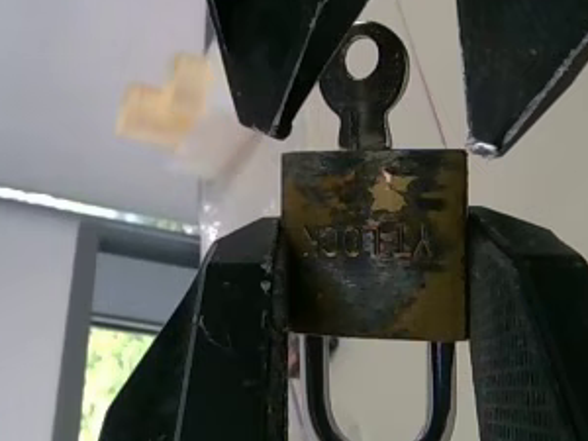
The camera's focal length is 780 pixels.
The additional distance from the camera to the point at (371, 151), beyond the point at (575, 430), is 3.2 centimeters.
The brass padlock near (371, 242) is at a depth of 9.4 centimeters.
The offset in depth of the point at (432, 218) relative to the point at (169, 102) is -57.8 centimeters.
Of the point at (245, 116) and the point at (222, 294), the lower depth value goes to the point at (222, 294).
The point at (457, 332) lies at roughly 9.4 centimeters from the camera.
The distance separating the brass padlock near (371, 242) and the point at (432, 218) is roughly 0.8 centimeters.
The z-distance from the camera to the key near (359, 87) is 9.8 centimeters.
